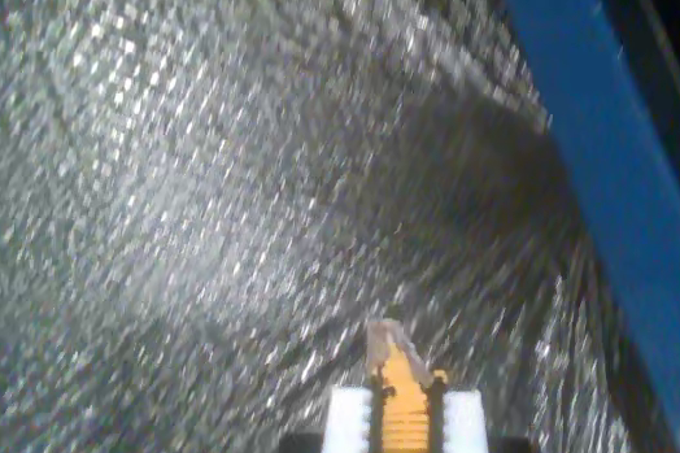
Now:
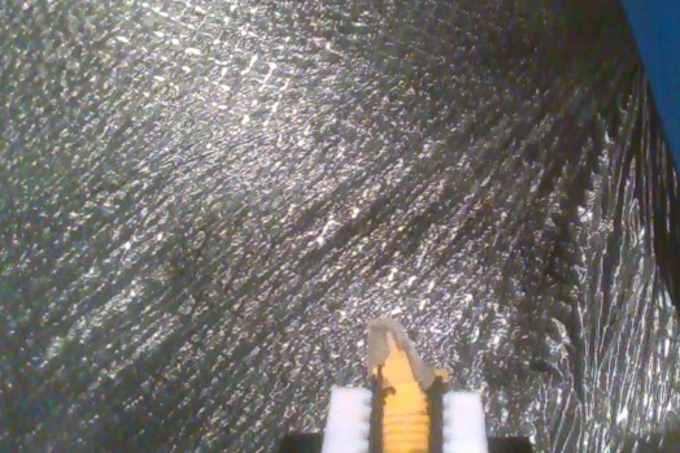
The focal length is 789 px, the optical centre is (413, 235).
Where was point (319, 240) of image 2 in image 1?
[303, 375]
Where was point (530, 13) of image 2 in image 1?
[486, 174]
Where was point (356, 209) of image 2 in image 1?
[336, 347]
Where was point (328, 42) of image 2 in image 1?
[312, 201]
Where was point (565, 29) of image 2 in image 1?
[517, 187]
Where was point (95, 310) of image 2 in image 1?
[92, 450]
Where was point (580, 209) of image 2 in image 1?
[538, 346]
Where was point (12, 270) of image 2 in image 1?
[15, 413]
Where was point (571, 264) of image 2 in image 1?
[532, 395]
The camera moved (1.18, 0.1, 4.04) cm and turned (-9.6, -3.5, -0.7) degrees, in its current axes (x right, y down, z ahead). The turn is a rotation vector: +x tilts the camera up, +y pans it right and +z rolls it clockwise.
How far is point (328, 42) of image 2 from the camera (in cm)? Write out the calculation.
Same point in image 1: (312, 201)
Lens distortion: small
With the camera's turn undone = (312, 201) rotated by (9.6, 3.5, 0.7) degrees = (360, 66)
Disparity in x = 360 - 328 = 32 px
Pixels from centre = 360 - 413 = -53 px
Depth = (focal length * move right - pixels from centre * move ahead) / disparity = (789 * 1.18 - (-53) * 4.04) / 32 = (931.02 - (-214.12)) / 32 = 1145.14 / 32 = 35.8 cm
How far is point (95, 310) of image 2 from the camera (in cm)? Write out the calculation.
Same point in image 1: (92, 450)
Lens distortion: small
With the camera's turn undone = (92, 450) rotated by (9.6, 3.5, 0.7) degrees = (154, 306)
Disparity in x = 154 - 95 = 59 px
Pixels from centre = 154 - 413 = -259 px
Depth = (focal length * move right - pixels from centre * move ahead) / disparity = (789 * 1.18 - (-259) * 4.04) / 59 = (931.02 - (-1046.36)) / 59 = 1977.38 / 59 = 33.5 cm
